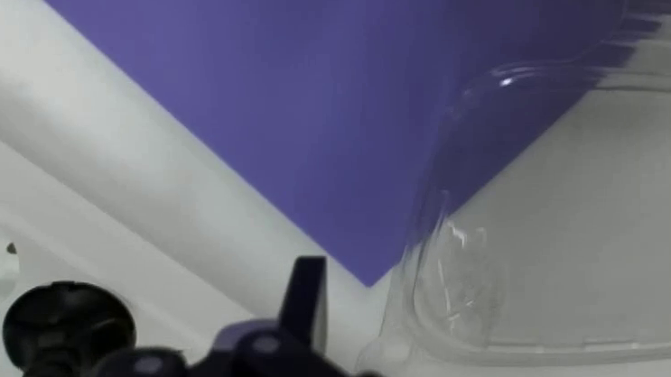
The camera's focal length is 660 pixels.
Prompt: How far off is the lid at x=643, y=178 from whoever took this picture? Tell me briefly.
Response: Maybe 0.273 meters.

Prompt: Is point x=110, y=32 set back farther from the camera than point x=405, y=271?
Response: no

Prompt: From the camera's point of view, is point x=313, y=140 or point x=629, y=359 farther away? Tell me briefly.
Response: Looks like point x=629, y=359.

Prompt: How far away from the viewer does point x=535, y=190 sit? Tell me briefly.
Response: Maybe 0.267 meters.

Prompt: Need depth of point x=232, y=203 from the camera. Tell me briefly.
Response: I'd estimate 0.252 meters.

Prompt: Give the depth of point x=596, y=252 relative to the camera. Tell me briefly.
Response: It's 0.283 meters away.

